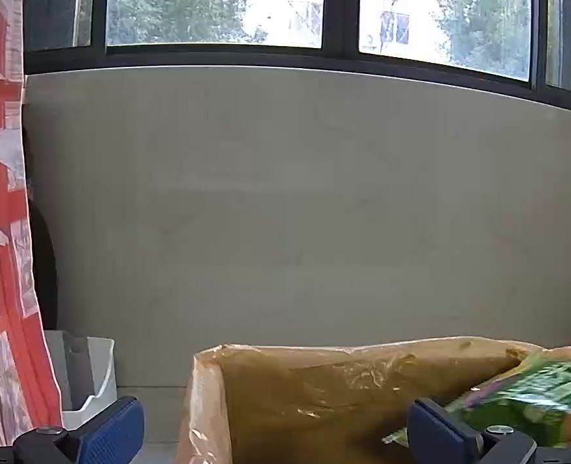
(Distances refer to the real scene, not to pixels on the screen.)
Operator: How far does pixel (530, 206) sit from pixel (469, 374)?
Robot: 132.6 cm.
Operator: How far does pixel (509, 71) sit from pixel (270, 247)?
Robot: 102.8 cm.
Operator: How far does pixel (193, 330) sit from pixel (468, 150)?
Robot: 100.1 cm.
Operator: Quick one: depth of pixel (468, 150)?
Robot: 138.1 cm.
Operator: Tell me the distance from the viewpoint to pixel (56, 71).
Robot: 125.4 cm.
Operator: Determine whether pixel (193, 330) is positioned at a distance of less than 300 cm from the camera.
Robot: Yes.
